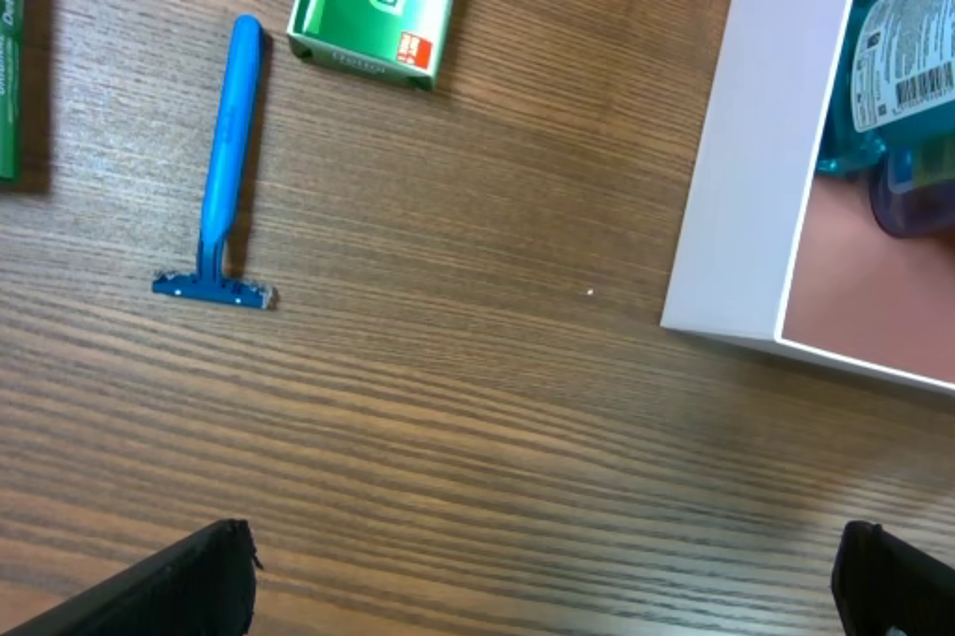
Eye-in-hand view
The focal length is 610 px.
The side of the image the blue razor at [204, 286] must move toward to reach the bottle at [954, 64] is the right.
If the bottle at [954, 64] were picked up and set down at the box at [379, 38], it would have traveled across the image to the left.
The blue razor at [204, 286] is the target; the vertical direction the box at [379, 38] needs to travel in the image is down.
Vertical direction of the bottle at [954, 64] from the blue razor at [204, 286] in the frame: up
